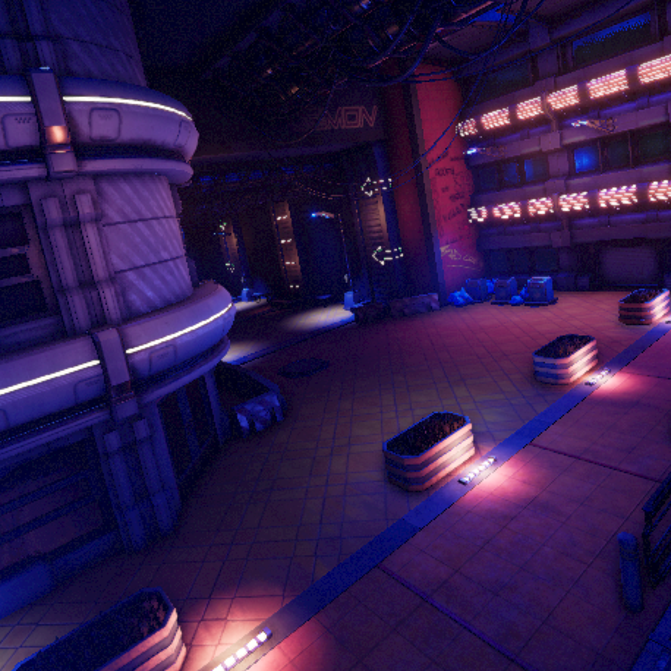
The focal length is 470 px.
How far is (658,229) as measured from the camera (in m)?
20.9

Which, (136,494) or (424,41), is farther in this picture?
(424,41)

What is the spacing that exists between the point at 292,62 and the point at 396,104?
398 inches

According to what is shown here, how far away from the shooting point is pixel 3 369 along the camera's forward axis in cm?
745

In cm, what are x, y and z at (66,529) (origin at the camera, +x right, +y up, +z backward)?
(-551, -390, -947)

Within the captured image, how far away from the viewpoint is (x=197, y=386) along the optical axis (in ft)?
42.5

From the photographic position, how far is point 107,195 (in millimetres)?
9025

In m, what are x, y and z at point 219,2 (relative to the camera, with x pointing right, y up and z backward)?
(-3.43, 9.80, -12.56)

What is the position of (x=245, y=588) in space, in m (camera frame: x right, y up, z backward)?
(-1.63, -4.35, -8.55)

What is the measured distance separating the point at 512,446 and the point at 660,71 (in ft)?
54.9

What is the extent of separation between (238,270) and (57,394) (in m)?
33.1

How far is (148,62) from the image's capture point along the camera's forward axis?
1569cm

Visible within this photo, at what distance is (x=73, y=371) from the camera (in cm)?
808

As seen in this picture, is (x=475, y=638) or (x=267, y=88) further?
(x=267, y=88)

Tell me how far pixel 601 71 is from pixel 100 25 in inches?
804

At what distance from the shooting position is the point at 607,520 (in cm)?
899

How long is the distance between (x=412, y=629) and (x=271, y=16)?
1564cm

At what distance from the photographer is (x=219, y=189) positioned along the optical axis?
73.4 feet

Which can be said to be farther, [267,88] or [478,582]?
[267,88]

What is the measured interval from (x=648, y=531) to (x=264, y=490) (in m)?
7.34

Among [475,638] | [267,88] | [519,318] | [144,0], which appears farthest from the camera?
[519,318]

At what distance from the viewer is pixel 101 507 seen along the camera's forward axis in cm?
980

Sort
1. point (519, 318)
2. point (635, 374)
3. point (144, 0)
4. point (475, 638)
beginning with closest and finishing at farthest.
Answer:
point (475, 638) < point (144, 0) < point (635, 374) < point (519, 318)
